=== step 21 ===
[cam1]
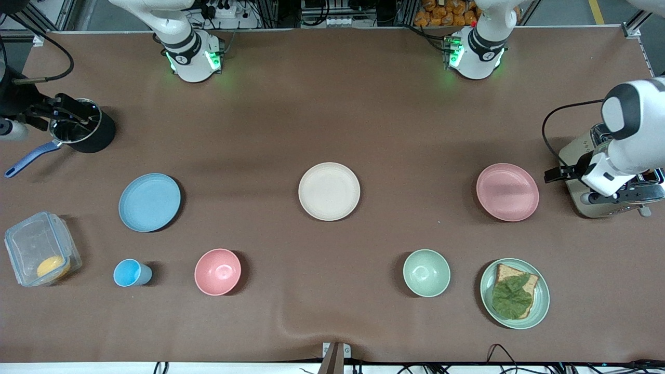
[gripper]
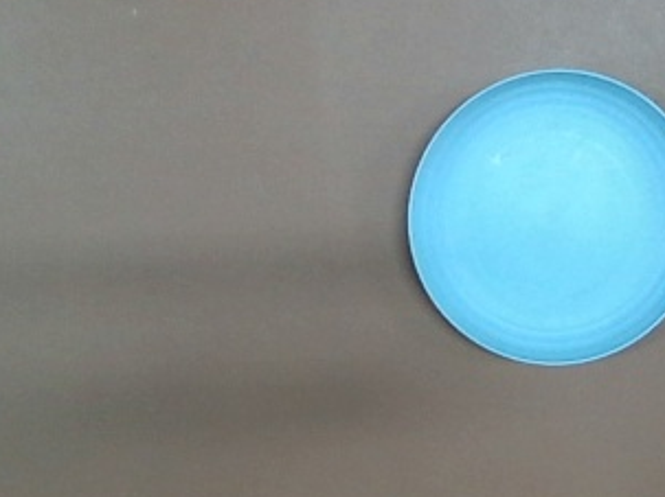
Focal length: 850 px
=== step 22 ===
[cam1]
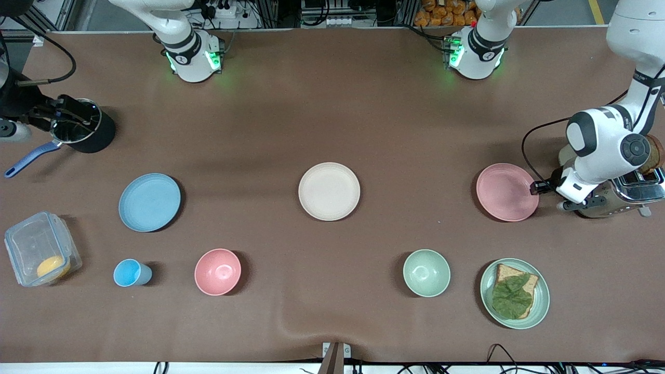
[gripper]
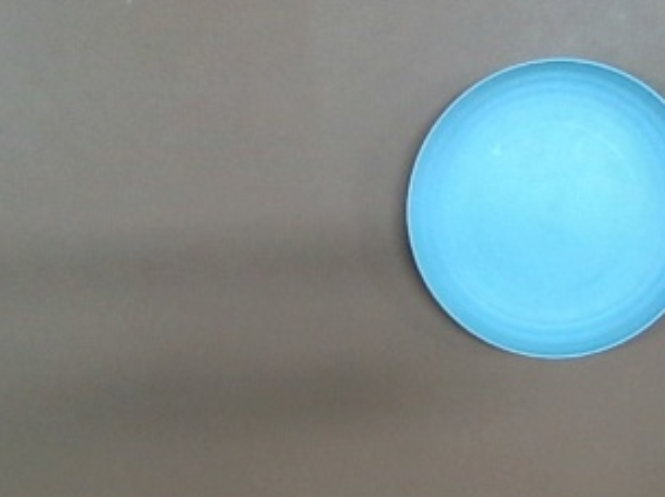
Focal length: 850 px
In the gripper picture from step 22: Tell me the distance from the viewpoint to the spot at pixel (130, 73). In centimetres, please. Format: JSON {"result_cm": 59.6}
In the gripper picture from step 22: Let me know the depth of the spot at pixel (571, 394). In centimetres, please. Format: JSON {"result_cm": 58.3}
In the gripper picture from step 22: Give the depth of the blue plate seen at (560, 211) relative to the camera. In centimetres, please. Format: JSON {"result_cm": 56.0}
